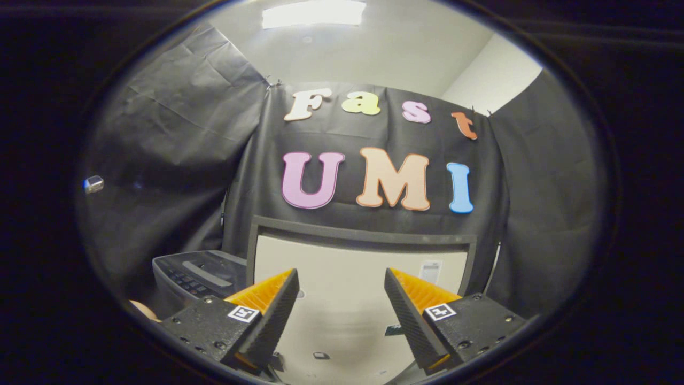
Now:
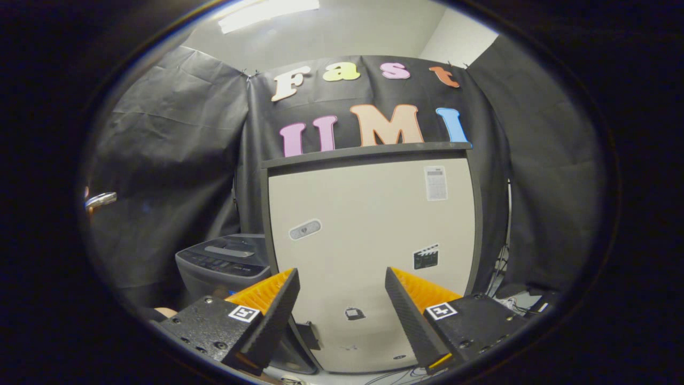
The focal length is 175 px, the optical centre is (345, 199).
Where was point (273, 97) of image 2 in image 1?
[287, 116]
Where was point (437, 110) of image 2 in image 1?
[448, 165]
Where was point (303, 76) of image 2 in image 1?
[323, 99]
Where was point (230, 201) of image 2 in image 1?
[217, 215]
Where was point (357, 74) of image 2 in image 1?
[377, 109]
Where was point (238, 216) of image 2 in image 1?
[222, 232]
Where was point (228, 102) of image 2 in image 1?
[241, 110]
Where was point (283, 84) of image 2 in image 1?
[300, 103]
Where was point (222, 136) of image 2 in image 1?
[225, 146]
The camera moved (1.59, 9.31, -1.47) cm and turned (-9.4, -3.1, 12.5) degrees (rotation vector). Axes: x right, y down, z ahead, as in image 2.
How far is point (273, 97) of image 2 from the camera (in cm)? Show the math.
Same point in image 1: (287, 116)
Lens distortion: too large to triangulate
Estimated depth ≈ 83.1 cm
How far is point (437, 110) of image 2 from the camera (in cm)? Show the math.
Same point in image 1: (448, 165)
Lens distortion: too large to triangulate
Estimated depth ≈ 69.2 cm
